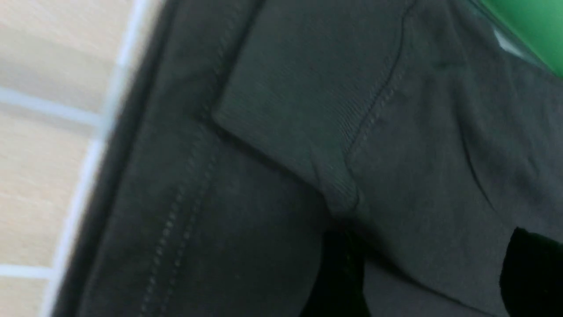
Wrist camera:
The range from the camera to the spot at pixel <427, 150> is 16.1 cm.
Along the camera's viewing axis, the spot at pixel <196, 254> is 11.1 cm out.
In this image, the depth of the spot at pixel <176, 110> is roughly 10.5 cm.
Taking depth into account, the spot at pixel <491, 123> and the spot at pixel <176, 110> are 14.8 cm apart.
